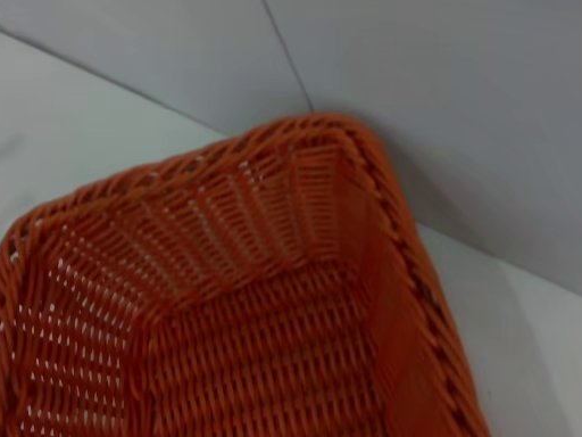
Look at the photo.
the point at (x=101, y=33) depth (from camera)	470 mm
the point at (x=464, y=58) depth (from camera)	237 mm
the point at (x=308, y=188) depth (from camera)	347 mm
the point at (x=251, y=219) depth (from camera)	361 mm
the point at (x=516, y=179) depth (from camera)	281 mm
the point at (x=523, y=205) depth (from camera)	295 mm
